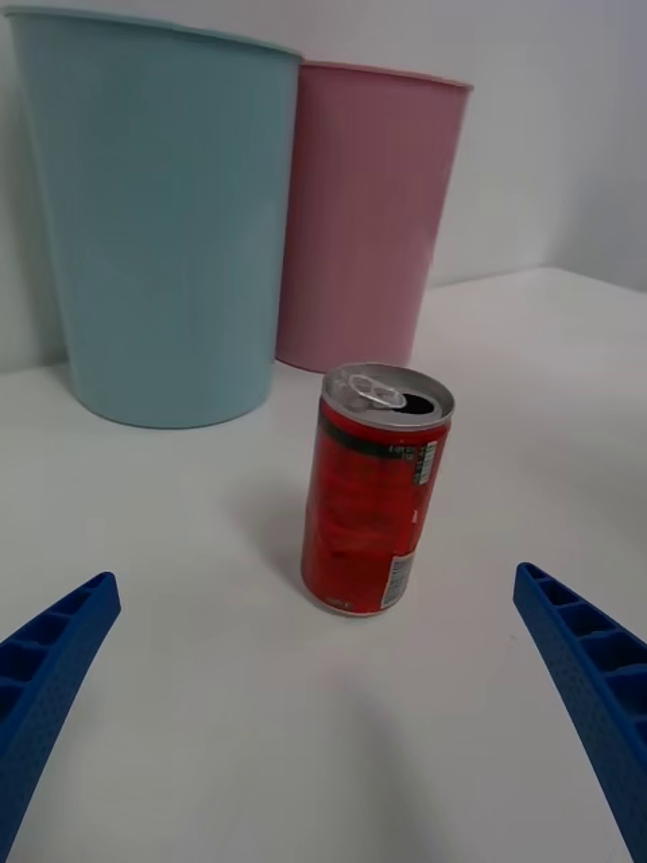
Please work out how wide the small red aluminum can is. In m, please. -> 0.049
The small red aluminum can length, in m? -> 0.111
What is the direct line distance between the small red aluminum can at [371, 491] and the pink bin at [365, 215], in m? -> 0.261
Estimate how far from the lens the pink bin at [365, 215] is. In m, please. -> 0.386
